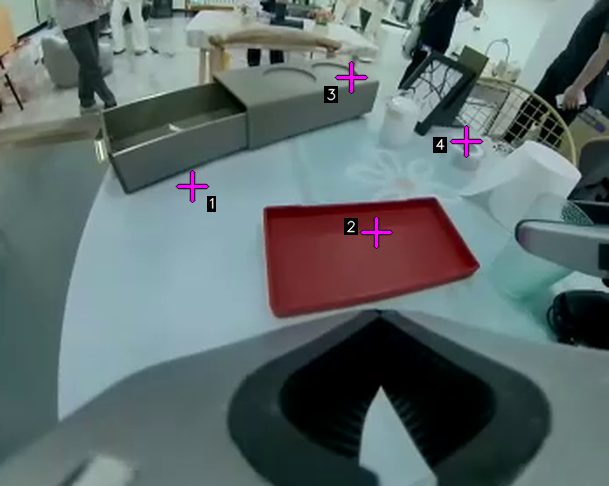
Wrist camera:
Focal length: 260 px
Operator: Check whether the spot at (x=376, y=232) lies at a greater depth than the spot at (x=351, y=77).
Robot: Nope
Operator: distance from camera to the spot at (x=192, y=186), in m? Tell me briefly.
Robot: Roughly 0.285 m.
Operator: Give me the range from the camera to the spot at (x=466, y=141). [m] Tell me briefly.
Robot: Depth: 0.356 m.
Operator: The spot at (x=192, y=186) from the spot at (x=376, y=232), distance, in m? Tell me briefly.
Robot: Straight line: 0.201 m.
